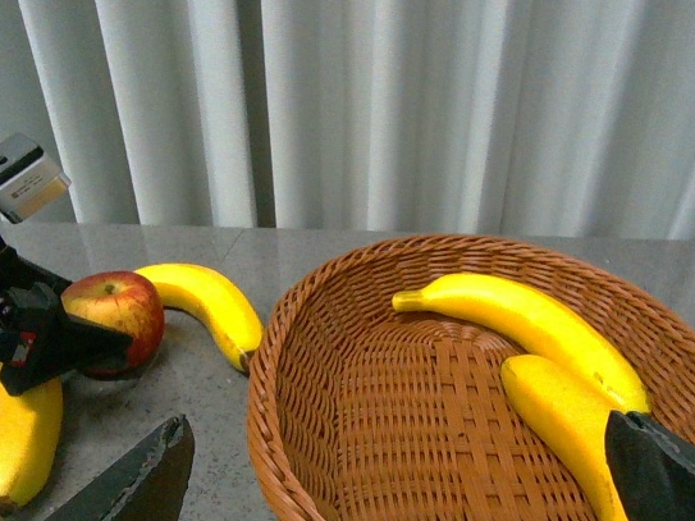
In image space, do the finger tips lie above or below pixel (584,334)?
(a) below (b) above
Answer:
(a)
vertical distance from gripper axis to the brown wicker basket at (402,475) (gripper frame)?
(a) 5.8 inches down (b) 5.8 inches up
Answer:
(a)
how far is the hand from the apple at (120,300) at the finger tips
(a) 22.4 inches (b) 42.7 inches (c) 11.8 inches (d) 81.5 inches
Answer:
(c)
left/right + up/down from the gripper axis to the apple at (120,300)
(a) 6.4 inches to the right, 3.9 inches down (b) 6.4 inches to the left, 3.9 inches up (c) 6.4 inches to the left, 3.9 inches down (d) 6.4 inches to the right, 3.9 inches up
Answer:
(c)
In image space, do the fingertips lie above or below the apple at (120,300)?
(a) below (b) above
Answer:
(a)
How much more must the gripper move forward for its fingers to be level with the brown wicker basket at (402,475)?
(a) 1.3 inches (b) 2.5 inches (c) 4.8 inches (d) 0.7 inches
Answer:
(c)
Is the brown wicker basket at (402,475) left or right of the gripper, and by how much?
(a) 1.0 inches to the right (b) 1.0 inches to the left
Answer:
(a)
